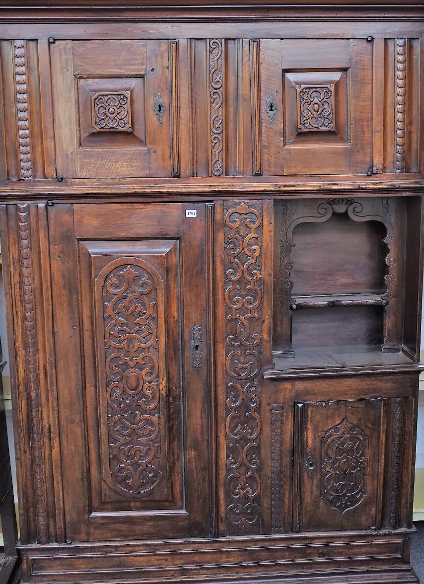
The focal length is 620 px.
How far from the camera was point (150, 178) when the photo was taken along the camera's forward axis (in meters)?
2.24

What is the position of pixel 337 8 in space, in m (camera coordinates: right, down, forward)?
(0.44, -0.99, 2.20)

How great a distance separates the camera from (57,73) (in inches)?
86.1

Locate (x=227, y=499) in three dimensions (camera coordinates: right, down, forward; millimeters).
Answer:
(60, 817, 2420)

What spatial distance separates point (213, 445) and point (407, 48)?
1.64m

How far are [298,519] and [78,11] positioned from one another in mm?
2055

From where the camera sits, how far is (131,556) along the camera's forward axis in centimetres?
241

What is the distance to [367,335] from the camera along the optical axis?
270 centimetres

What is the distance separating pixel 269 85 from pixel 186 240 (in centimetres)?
62

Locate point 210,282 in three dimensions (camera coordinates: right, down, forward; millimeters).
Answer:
(-5, -34, 2312)

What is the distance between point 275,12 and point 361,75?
0.38m

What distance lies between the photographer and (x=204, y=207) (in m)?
2.27

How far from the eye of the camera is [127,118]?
2215 mm

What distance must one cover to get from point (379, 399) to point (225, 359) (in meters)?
0.63

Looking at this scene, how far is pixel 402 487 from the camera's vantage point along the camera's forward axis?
248 centimetres

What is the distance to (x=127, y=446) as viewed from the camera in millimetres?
2380

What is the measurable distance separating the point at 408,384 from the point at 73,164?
1518 mm

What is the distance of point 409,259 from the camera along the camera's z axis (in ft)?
8.10
